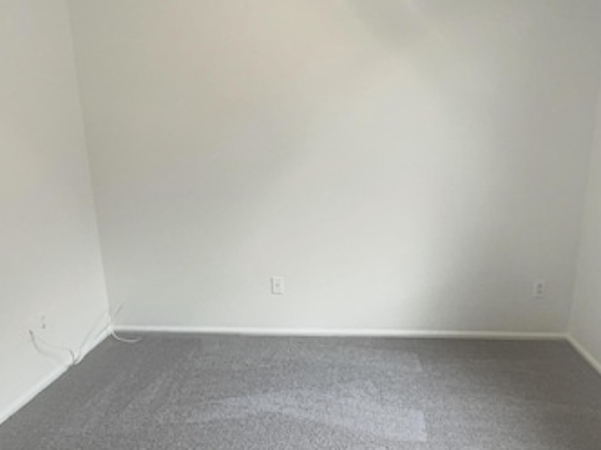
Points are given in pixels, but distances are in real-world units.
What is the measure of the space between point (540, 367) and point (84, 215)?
2941 millimetres

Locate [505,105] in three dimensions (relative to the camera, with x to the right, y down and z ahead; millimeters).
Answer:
(1239, -701, 2578)

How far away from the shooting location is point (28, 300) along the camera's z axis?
2.43 metres

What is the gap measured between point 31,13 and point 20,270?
1338 millimetres

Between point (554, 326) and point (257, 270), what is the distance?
2027 millimetres

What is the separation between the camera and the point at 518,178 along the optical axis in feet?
8.66

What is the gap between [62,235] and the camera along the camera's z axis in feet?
8.84

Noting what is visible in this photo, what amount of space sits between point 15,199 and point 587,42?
3.21 metres

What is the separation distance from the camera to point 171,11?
8.90 ft

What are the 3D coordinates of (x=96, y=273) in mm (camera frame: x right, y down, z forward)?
(-1324, 341, 3017)

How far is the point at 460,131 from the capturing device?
264 centimetres

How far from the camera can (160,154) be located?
2.88m

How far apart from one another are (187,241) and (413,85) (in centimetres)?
174

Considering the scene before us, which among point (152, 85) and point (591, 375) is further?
point (152, 85)

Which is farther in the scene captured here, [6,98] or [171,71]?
[171,71]

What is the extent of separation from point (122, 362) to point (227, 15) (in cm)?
216

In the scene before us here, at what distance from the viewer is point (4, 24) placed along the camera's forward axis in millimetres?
2316

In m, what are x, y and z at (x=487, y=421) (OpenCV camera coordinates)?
(0.91, 0.95, 1.98)

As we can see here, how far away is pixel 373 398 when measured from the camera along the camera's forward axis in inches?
87.6

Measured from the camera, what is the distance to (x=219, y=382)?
8.04ft

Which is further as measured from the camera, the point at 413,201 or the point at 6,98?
the point at 413,201
